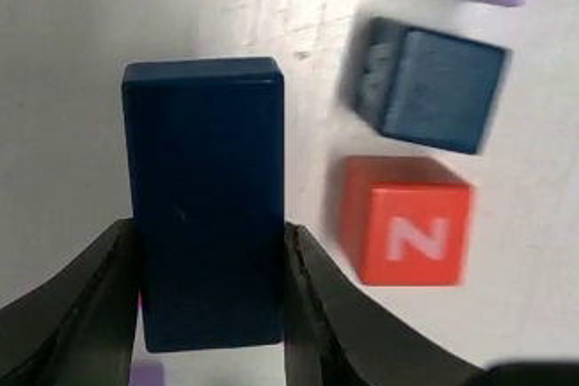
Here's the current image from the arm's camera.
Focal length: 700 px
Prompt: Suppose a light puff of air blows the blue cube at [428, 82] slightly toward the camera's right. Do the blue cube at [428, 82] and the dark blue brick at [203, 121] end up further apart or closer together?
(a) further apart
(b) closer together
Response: a

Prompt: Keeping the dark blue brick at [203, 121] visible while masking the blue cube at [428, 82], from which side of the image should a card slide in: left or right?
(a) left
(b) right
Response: b

